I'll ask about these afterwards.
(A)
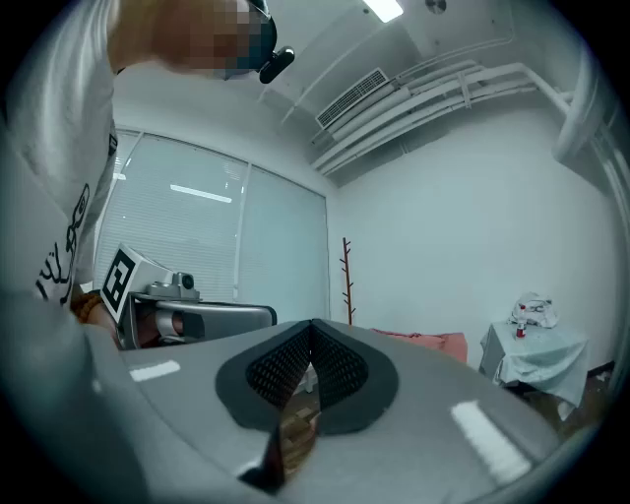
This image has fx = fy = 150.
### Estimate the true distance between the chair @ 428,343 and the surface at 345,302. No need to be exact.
Around 1.2 meters.

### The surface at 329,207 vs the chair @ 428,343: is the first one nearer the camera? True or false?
False.

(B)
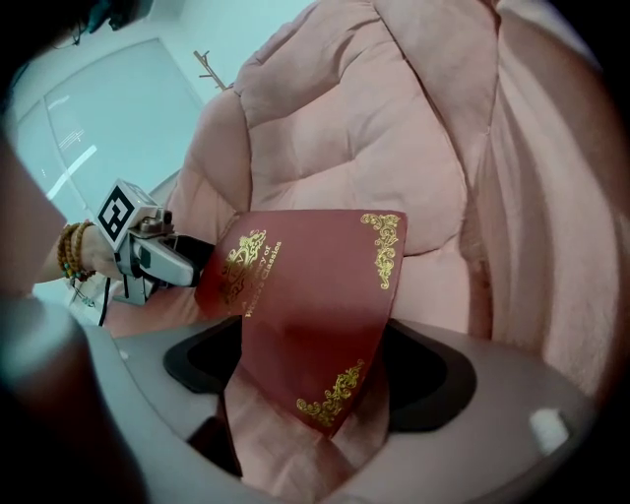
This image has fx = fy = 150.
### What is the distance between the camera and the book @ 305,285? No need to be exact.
Maybe 0.1 meters.

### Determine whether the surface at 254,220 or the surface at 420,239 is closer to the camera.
The nearer one is the surface at 420,239.

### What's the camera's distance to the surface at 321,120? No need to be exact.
Close to 0.2 meters.

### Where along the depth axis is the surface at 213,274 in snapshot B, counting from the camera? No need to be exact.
I'd say 0.2 meters.

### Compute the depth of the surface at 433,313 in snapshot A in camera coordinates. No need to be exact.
Around 1.1 meters.

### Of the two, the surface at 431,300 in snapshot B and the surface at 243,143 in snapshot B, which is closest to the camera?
The surface at 431,300 in snapshot B, it seems.

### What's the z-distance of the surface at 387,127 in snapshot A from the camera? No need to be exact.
About 1.2 meters from the camera.

